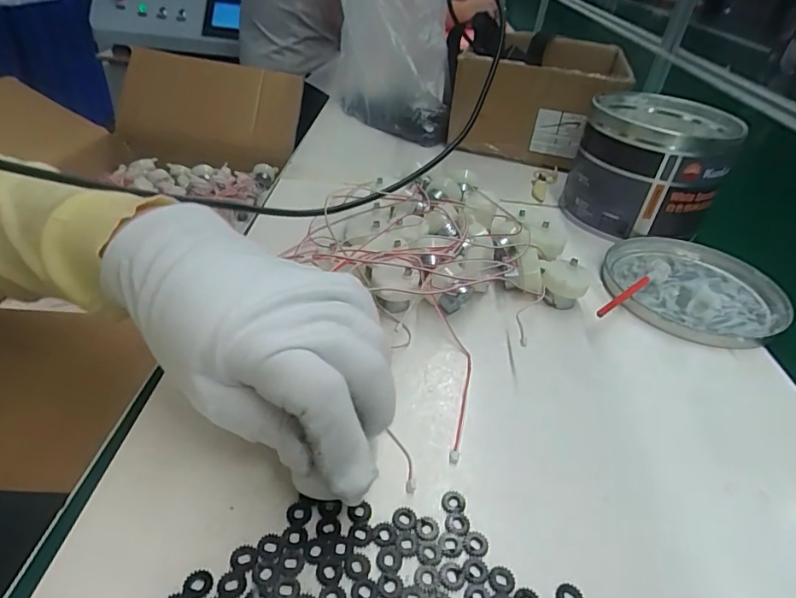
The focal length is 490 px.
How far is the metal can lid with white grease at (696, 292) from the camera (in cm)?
38.4
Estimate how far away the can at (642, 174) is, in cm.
46.3
